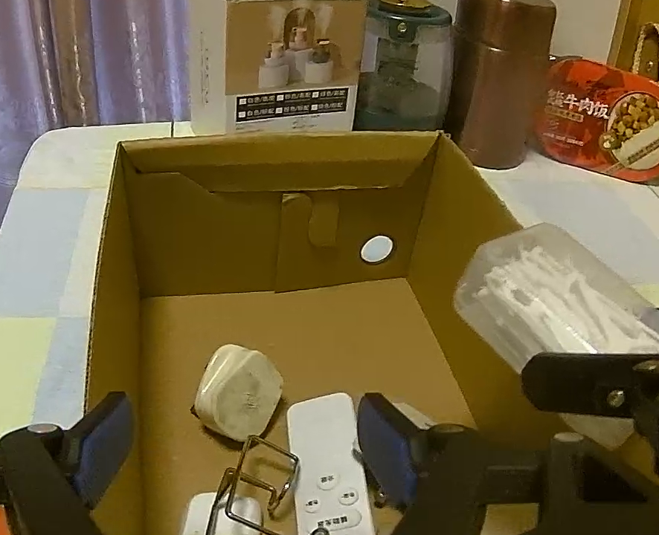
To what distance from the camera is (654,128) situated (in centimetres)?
59.9

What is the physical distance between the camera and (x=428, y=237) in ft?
1.306

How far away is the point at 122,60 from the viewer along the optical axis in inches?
50.38

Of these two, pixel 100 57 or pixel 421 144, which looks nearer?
pixel 421 144

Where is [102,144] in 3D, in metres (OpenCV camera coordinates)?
(-0.241, -0.134, 0.553)

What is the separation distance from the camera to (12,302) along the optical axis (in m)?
0.371

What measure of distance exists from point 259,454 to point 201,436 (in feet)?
0.118

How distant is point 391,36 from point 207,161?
0.262 metres

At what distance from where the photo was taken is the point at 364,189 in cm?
37.2

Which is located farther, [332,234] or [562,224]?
[562,224]

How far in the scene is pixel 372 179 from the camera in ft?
1.201

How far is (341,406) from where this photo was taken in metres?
0.310

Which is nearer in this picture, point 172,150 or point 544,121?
point 172,150

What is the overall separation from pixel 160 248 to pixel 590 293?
0.908 feet

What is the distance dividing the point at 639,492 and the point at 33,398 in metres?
0.339

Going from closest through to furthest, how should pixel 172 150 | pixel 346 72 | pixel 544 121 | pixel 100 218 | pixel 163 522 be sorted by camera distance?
pixel 163 522, pixel 172 150, pixel 100 218, pixel 346 72, pixel 544 121

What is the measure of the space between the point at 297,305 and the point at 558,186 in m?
0.366

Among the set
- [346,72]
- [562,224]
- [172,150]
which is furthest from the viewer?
[562,224]

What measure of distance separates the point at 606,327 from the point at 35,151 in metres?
0.568

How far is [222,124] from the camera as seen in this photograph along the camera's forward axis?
1.591 feet

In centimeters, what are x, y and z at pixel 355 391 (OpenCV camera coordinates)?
(1.8, 8.0, 35.5)

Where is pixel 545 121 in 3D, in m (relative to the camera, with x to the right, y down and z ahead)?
(0.267, -0.175, 0.627)

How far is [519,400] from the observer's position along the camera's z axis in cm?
29.6
